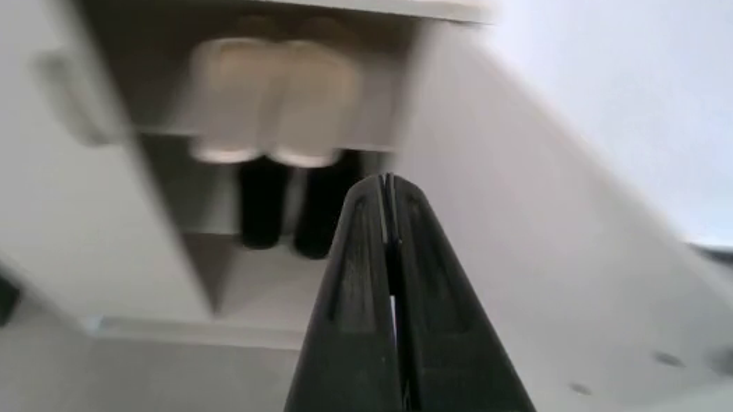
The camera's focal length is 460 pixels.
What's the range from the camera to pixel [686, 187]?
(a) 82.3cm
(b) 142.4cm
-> (a) 82.3cm
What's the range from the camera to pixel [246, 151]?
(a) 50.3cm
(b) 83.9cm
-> (a) 50.3cm
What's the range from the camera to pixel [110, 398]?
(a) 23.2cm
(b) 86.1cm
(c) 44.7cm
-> (b) 86.1cm
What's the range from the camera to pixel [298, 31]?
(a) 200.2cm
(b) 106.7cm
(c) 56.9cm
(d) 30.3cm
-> (c) 56.9cm
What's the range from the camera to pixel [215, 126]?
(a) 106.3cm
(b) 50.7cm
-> (b) 50.7cm
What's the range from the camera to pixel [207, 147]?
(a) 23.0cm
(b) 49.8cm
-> (b) 49.8cm
